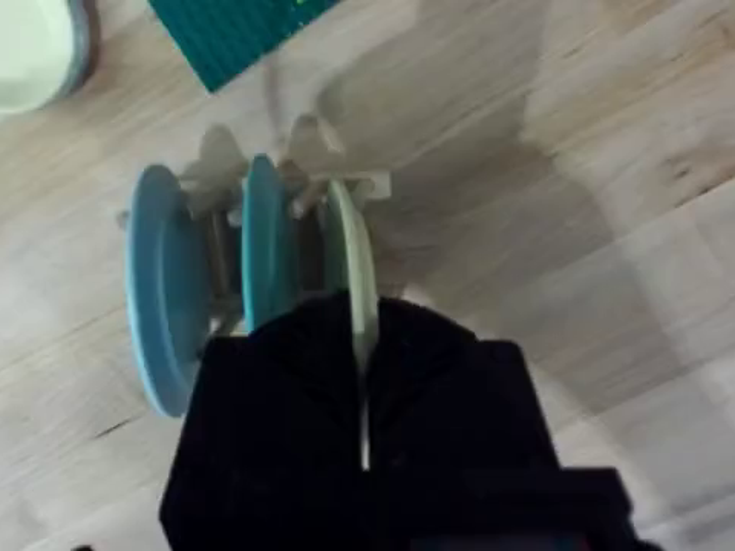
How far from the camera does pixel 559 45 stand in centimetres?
27.2

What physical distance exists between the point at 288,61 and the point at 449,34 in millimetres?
82

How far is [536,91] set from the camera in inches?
10.98

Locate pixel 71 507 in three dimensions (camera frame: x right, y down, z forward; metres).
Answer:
(-0.201, 0.158, 0.379)

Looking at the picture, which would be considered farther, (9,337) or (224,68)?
(9,337)

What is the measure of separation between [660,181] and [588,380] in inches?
4.60

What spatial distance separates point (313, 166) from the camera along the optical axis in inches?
11.72

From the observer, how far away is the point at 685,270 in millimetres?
301

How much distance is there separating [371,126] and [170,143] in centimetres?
10.9

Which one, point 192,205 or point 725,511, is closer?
point 192,205

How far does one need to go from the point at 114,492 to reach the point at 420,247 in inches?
10.34

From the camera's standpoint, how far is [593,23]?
0.880 ft

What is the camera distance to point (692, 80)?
10.73 inches

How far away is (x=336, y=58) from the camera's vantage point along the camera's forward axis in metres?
0.281

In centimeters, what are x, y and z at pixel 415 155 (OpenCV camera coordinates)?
(2.5, -6.3, 29.3)

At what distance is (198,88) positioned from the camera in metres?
0.291

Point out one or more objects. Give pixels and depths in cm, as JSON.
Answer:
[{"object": "small white bowl", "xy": [8, 45], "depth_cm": 28.0}, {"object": "green brick board", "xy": [251, 31], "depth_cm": 27.8}]

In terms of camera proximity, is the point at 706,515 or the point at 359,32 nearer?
the point at 359,32
